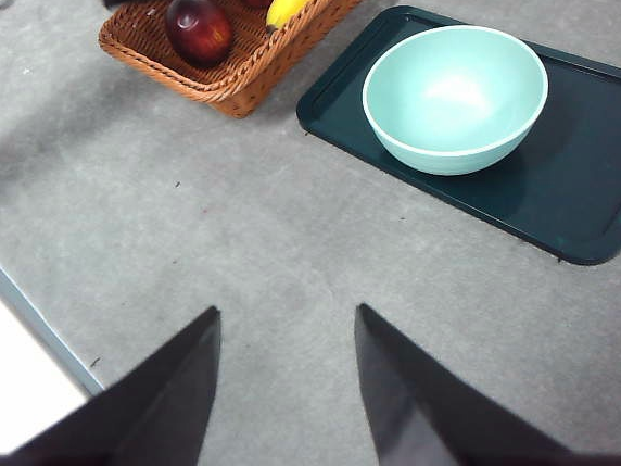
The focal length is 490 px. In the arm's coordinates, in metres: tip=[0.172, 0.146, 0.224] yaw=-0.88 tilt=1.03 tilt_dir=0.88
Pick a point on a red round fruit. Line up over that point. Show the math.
Red round fruit: at (198, 26)
Spot straight below the gripper: (387, 457)
Gap right in the picture ≈ -0.124 m
Gap up in the picture ≈ 0.351 m
Picture right, in the arm's axes = (cos(yaw), sin(yaw)) = (cos(-0.88), sin(-0.88)) = (0.637, -0.771)
Picture up, in the arm's axes = (-sin(yaw), cos(yaw)) = (0.771, 0.637)
Move = gap right * picture right + gap up * picture up = -0.124 * (0.637, -0.771) + 0.351 * (0.771, 0.637) = (0.192, 0.319) m
Target = tip + move = (0.172, 0.146) + (0.192, 0.319) = (0.364, 0.465) m
Length of the move = sqrt(0.192^2 + 0.319^2) = 0.372 m
Lined up to begin with (within 0.02 m)? 0.372 >= 0.02, so no
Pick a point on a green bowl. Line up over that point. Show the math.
Green bowl: at (454, 96)
Spot straight below the gripper: (387, 457)
Gap right in the picture ≈ 0.085 m
Gap up in the picture ≈ 0.253 m
Picture right, in the arm's axes = (cos(yaw), sin(yaw)) = (cos(-0.88), sin(-0.88)) = (0.637, -0.771)
Picture up, in the arm's axes = (-sin(yaw), cos(yaw)) = (0.771, 0.637)
Move = gap right * picture right + gap up * picture up = 0.085 * (0.637, -0.771) + 0.253 * (0.771, 0.637) = (0.249, 0.096) m
Target = tip + move = (0.172, 0.146) + (0.249, 0.096) = (0.421, 0.242) m
Length of the move = sqrt(0.249^2 + 0.096^2) = 0.267 m
Lined up to begin with (within 0.02 m)? 0.267 >= 0.02, so no
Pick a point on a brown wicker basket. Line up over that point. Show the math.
Brown wicker basket: at (235, 86)
Spot straight below the gripper: (387, 457)
Gap right in the picture ≈ -0.082 m
Gap up in the picture ≈ 0.257 m
Picture right, in the arm's axes = (cos(yaw), sin(yaw)) = (cos(-0.88), sin(-0.88)) = (0.637, -0.771)
Picture up, in the arm's axes = (-sin(yaw), cos(yaw)) = (0.771, 0.637)
Move = gap right * picture right + gap up * picture up = -0.082 * (0.637, -0.771) + 0.257 * (0.771, 0.637) = (0.146, 0.227) m
Target = tip + move = (0.172, 0.146) + (0.146, 0.227) = (0.318, 0.373) m
Length of the move = sqrt(0.146^2 + 0.227^2) = 0.270 m
Lined up to begin with (within 0.02 m)? 0.270 >= 0.02, so no
